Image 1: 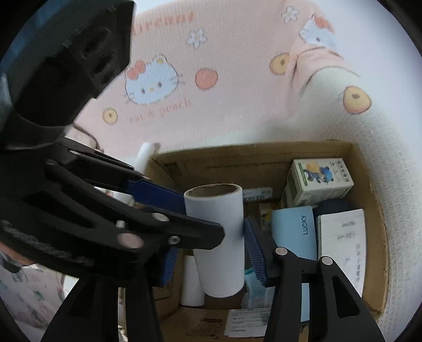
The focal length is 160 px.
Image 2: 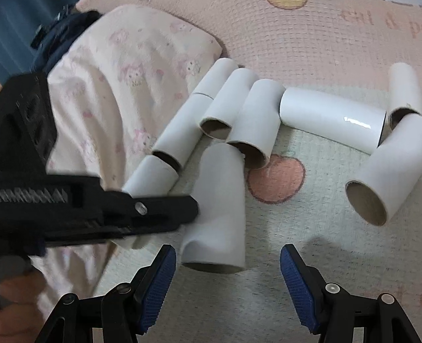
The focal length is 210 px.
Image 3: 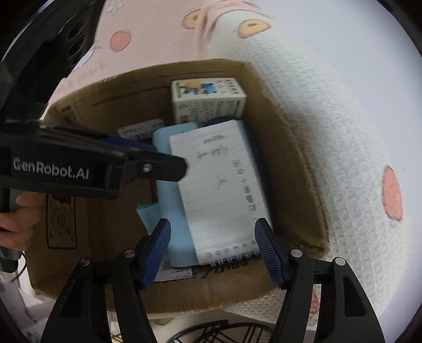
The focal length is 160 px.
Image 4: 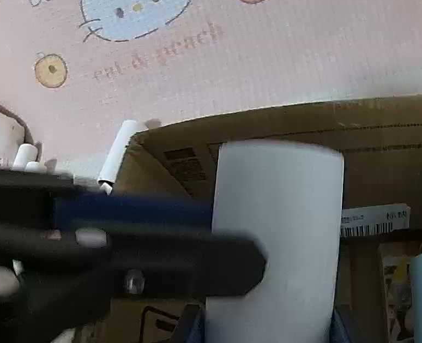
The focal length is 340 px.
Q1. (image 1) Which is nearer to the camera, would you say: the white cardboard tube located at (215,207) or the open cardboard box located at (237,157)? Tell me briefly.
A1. Going with the white cardboard tube.

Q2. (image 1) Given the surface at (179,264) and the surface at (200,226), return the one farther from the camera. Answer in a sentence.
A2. The surface at (179,264) is farther.

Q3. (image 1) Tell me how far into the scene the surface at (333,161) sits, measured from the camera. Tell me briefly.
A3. Roughly 19.7 cm.

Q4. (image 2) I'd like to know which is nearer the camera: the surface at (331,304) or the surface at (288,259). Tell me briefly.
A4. the surface at (331,304)

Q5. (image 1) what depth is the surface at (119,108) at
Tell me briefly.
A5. 45.0 cm.

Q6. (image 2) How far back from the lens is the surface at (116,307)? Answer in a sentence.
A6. It's 5.5 cm away.

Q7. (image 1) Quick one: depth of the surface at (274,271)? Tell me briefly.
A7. Approximately 6.5 cm.

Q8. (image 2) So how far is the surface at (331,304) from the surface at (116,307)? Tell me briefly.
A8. Looks like 7.9 cm.

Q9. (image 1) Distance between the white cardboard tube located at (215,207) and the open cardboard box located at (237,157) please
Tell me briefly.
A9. Roughly 13.2 cm in a straight line.

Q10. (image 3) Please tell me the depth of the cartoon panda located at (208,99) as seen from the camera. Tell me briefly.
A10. Looks like 17.6 cm.

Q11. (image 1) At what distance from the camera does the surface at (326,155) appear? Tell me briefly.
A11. Roughly 20.1 cm from the viewpoint.

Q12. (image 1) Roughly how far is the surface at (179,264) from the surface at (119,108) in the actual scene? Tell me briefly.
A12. roughly 50.4 cm

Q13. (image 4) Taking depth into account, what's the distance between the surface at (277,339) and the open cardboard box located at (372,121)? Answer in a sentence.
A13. That's roughly 11.1 cm.

